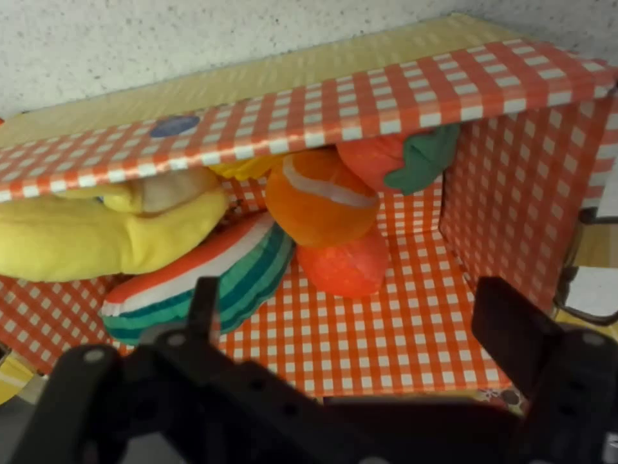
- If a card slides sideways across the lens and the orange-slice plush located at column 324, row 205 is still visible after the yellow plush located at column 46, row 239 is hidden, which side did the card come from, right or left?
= left
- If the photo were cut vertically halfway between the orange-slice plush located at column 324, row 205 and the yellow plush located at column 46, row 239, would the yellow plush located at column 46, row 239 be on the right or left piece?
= left
